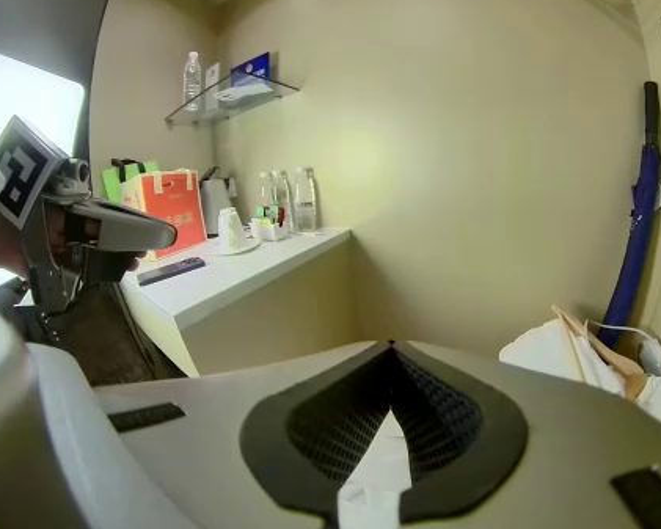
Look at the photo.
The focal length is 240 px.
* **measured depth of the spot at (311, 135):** 74.5 cm
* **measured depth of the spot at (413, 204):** 63.5 cm
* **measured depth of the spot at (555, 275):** 47.2 cm
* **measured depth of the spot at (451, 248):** 61.9 cm
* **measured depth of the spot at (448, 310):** 69.5 cm
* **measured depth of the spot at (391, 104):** 55.9 cm
